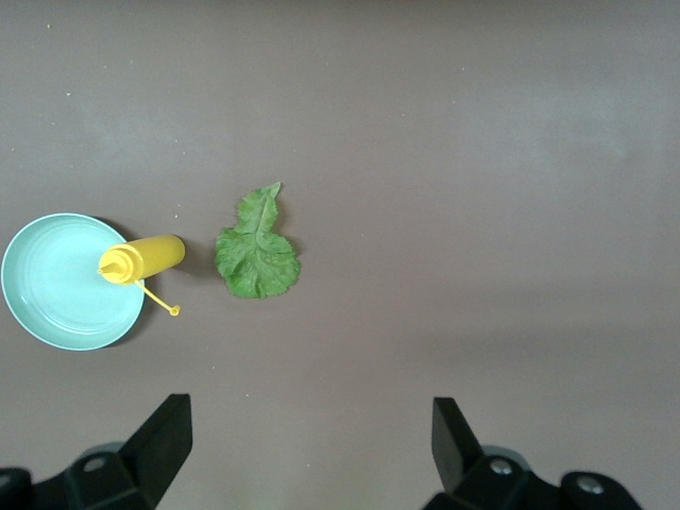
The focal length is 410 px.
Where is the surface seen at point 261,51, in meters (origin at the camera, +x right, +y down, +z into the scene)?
(-0.111, -0.282, 0.562)

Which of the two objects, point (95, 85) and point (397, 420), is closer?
point (95, 85)

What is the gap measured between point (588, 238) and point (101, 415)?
0.793 metres

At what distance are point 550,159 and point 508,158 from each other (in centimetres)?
6.3

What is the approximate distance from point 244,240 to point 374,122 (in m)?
0.248

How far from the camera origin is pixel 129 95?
0.566 meters

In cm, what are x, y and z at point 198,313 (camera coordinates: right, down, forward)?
(-21.6, 8.6, 61.4)

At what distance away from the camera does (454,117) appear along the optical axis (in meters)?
0.580

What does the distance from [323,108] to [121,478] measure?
541 millimetres

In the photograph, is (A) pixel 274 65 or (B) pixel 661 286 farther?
(B) pixel 661 286

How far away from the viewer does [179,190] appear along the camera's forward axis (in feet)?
1.925

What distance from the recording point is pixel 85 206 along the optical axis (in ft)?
1.925

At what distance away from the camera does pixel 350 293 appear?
0.614 metres

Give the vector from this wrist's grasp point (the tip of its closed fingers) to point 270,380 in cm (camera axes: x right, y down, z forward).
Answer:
(-10.0, 13.1, 46.8)

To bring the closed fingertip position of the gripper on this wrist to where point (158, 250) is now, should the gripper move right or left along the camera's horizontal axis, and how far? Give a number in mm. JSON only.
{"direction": "left", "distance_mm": 217}

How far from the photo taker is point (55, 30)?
0.552 meters

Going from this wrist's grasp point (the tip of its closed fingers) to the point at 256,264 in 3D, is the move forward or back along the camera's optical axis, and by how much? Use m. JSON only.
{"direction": "forward", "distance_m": 0.431}

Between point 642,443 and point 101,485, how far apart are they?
0.823m

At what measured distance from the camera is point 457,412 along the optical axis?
5.31 inches

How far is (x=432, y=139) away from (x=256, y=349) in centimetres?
40.3

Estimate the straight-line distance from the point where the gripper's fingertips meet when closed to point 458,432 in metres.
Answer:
0.063

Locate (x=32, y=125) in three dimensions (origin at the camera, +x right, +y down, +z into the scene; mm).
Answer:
(-433, -183, 569)

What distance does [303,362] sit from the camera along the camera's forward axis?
2.063 ft

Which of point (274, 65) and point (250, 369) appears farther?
point (250, 369)

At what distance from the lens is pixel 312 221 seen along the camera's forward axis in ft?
1.961
